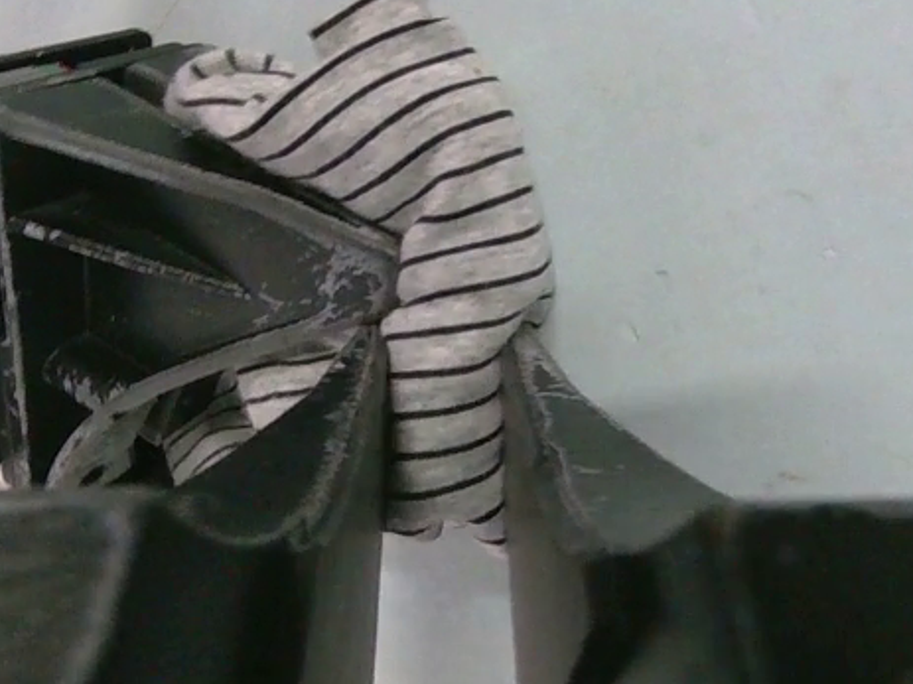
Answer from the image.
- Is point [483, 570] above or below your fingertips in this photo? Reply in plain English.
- In the photo, point [483, 570] is below the fingertips.
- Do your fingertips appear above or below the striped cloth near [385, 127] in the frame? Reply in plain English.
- The fingertips appear below the striped cloth near [385, 127] in the frame.
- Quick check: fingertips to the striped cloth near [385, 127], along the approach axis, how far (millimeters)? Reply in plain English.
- Something like 14 millimetres.
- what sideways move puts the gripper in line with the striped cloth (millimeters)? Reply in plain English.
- Something like 10 millimetres to the left.
